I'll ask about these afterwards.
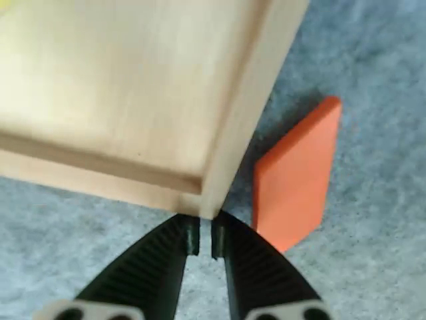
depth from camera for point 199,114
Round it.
10 cm
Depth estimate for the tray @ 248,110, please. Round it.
10 cm
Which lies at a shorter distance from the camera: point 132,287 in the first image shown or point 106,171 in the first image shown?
point 132,287 in the first image shown
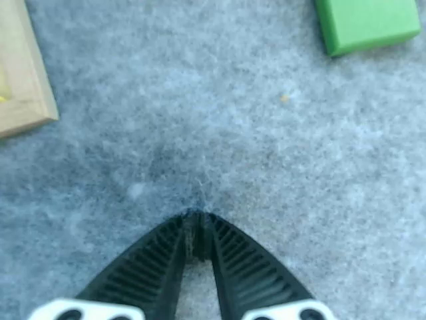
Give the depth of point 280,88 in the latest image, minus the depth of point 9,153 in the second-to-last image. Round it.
3 cm
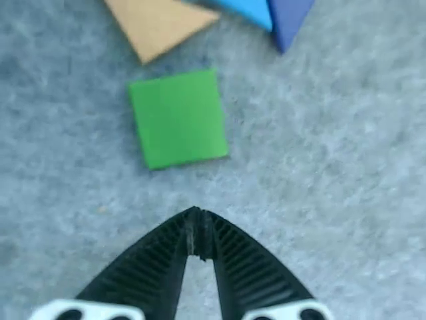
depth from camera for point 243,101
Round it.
13 cm
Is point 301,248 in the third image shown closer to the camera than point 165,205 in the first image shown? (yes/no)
no
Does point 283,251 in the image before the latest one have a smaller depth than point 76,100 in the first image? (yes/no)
no
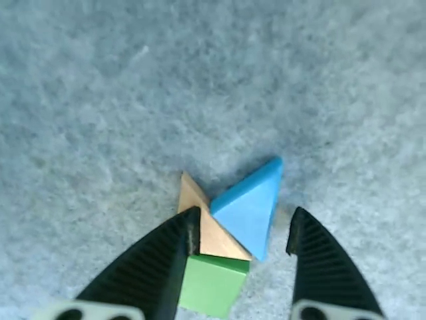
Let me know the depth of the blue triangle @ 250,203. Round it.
11 cm
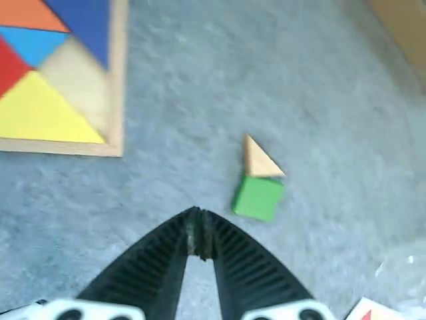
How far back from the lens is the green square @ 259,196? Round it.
25 cm
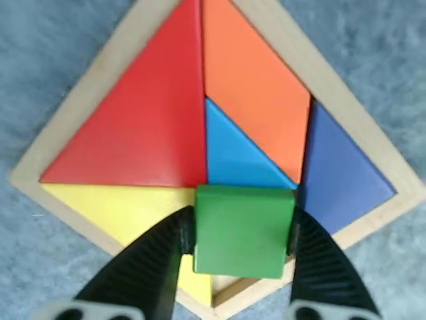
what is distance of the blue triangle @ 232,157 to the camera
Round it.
11 cm
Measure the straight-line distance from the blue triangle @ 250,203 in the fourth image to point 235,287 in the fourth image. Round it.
5 cm
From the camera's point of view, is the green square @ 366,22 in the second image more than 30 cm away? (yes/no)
no
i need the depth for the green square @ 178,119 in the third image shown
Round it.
12 cm
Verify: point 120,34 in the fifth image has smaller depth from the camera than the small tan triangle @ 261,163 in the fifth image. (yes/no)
yes
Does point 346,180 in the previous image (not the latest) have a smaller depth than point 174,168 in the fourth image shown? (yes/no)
no
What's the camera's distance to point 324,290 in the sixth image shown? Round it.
8 cm
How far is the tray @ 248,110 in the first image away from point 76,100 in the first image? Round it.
5 cm
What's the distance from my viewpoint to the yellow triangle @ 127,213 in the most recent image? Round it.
13 cm
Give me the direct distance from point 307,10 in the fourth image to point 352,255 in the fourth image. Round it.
10 cm
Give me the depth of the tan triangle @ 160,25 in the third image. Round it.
11 cm
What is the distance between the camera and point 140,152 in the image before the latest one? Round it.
24 cm
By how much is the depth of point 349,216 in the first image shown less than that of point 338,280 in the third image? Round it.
3 cm
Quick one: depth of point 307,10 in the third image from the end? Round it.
9 cm
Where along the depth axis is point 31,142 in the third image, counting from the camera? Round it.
13 cm
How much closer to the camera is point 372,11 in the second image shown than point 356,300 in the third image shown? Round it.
4 cm
